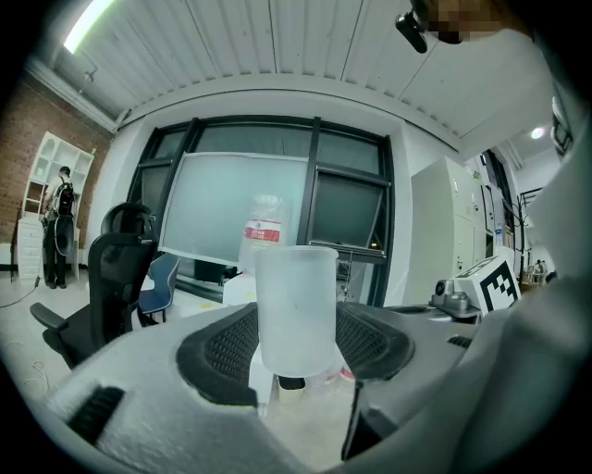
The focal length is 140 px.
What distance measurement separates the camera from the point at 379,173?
150.2cm

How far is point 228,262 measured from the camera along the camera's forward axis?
1331 millimetres

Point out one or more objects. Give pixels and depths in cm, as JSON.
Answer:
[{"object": "cup", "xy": [297, 293], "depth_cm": 7.6}]

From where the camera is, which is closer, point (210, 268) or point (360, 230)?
point (360, 230)

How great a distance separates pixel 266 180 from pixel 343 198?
85.0cm

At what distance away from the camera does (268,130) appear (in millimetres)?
1522

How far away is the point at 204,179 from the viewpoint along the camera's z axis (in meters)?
1.386

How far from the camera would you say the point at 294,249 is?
7.9 centimetres

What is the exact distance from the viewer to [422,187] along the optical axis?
2.974 feet

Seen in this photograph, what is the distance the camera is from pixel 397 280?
1092mm

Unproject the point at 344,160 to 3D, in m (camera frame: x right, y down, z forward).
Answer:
(0.582, -0.901, 1.506)

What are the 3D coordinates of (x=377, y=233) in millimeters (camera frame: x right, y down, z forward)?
(927, -22, 1448)

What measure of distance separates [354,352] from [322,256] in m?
0.061

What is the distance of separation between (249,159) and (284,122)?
2.252 feet

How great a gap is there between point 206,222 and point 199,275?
83.5cm

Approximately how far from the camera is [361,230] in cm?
150.3

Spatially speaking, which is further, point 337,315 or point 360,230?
point 360,230

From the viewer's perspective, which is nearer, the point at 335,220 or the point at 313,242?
the point at 313,242
